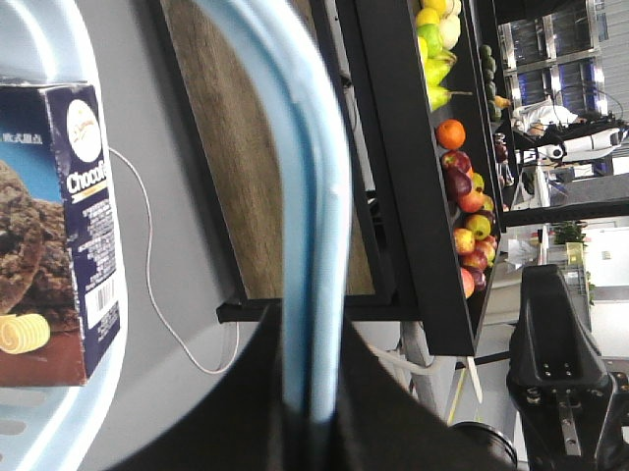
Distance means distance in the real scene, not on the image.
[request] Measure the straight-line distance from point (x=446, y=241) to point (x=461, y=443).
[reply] approximately 1070 millimetres
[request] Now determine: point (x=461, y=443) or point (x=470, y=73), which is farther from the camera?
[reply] point (x=470, y=73)
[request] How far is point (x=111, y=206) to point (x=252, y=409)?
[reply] approximately 166 millimetres
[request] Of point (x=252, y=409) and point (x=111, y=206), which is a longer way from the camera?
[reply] point (x=111, y=206)
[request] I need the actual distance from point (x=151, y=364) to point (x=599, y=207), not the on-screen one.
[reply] approximately 1424 millimetres
